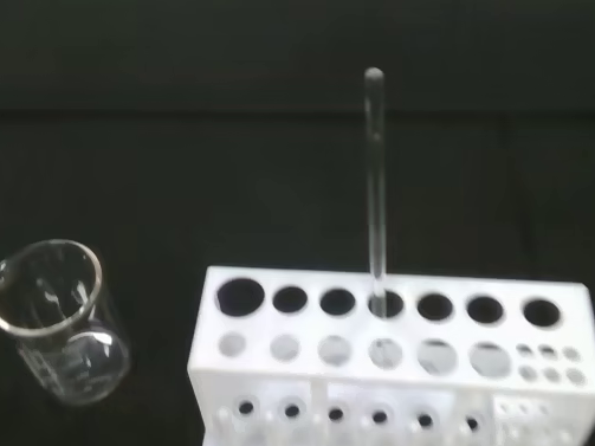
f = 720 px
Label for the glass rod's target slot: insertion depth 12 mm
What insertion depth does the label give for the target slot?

The label gives an insertion depth of 12 mm.

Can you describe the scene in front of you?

A white plastic rack with rows of round holes stands on a dark surface, with a thin clear glass rod upright in one of its holes. To the left of the rack is a clear glass beaker. The background is dark and the image is slightly blurry.

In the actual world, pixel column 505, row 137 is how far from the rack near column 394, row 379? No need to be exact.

Approx. 319 mm

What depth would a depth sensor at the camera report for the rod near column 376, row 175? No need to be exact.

Approx. 361 mm

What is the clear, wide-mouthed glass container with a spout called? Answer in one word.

Beaker

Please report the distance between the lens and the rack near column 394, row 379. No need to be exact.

Approx. 398 mm

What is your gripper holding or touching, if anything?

Nothing that can be seen.

